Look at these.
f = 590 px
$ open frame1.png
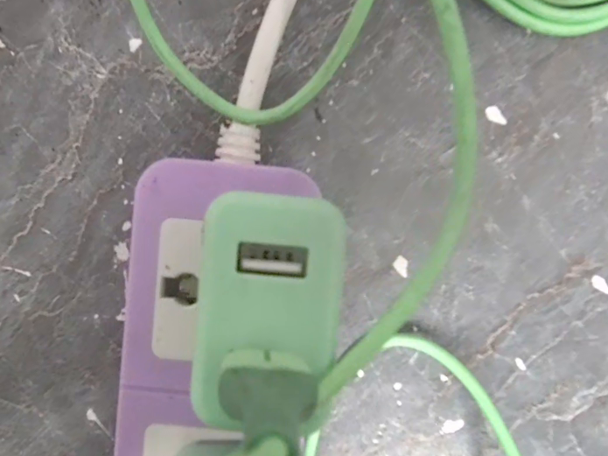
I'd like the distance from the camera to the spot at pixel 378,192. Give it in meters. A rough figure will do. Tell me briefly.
0.18 m.
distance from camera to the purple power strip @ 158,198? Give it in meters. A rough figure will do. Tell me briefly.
Looks like 0.15 m.
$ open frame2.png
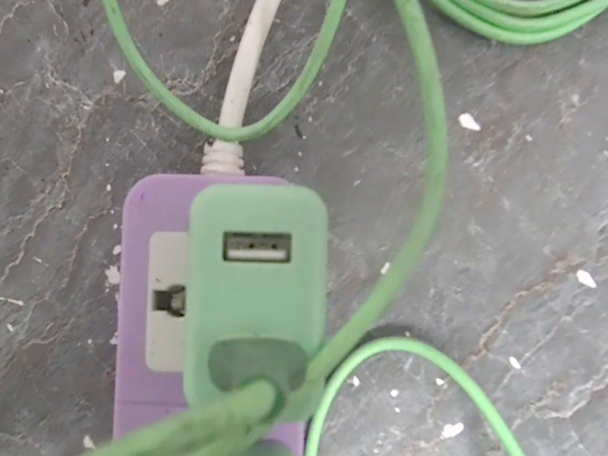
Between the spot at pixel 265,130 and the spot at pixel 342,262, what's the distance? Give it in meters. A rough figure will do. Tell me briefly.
Best guess: 0.05 m.
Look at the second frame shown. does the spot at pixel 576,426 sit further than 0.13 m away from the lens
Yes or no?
Yes
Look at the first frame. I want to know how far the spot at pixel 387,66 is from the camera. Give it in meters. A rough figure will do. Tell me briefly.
0.18 m.
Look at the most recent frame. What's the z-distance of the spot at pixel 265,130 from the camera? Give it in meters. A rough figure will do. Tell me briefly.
Roughly 0.16 m from the viewpoint.
